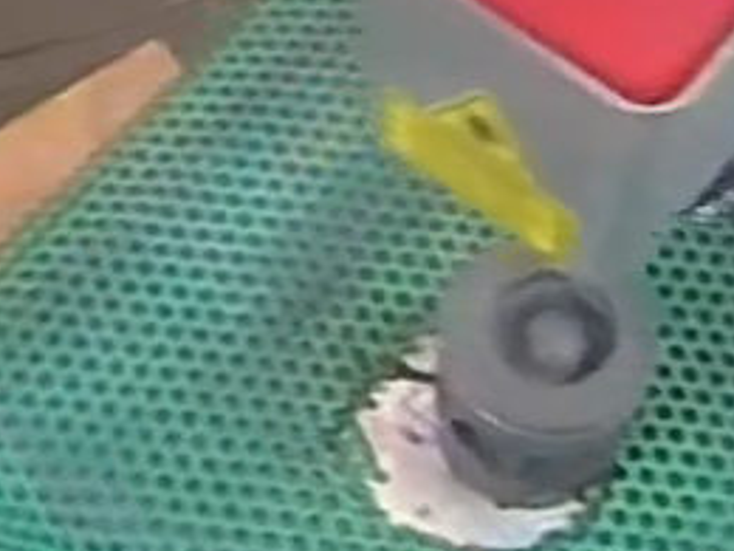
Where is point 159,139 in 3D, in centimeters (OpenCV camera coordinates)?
(-10.5, -6.9, 94.7)

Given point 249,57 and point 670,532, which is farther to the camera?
point 249,57

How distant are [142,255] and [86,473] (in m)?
0.117

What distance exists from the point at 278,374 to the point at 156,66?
3.342 ft

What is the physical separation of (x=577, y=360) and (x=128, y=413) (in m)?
0.213

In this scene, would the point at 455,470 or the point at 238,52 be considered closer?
the point at 455,470

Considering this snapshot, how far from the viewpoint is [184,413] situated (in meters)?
0.861

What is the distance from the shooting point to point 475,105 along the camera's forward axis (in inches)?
20.23

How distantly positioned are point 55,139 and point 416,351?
103.4 cm

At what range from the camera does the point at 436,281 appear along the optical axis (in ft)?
2.895

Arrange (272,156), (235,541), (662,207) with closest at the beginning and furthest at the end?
(662,207) < (235,541) < (272,156)

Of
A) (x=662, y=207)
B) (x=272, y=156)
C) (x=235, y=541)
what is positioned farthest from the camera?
(x=272, y=156)

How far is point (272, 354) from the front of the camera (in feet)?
2.877

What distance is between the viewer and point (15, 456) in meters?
0.849

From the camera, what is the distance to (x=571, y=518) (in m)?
0.847

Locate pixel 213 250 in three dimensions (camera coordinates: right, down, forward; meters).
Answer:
(-0.074, -0.012, 0.905)

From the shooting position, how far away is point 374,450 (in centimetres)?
86.1

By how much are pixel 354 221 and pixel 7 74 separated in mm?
1188

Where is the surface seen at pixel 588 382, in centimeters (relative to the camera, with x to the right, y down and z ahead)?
(9.1, 4.4, 76.4)

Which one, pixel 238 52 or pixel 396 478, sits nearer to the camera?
pixel 396 478

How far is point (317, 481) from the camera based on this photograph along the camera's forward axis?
84.8cm

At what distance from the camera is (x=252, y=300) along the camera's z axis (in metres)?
0.889

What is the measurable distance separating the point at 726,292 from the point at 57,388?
320 millimetres
